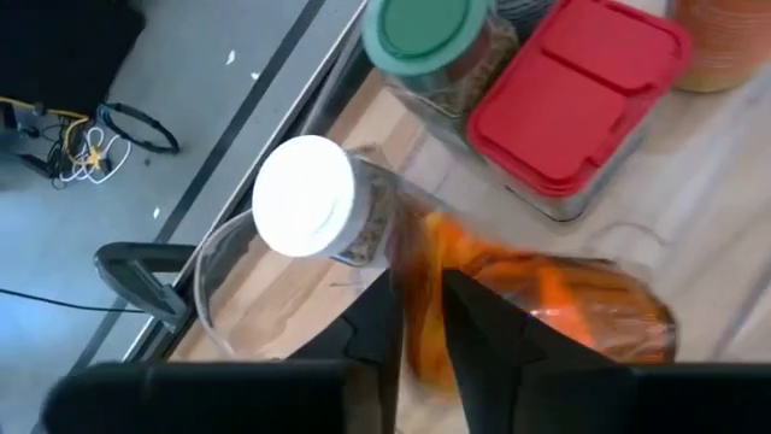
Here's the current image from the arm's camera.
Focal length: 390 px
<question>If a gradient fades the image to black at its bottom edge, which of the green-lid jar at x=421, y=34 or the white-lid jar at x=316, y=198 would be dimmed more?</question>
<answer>The white-lid jar</answer>
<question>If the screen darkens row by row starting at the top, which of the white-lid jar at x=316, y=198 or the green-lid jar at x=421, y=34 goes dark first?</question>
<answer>The green-lid jar</answer>
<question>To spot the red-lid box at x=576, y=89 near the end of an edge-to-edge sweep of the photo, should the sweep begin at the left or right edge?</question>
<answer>Left</answer>
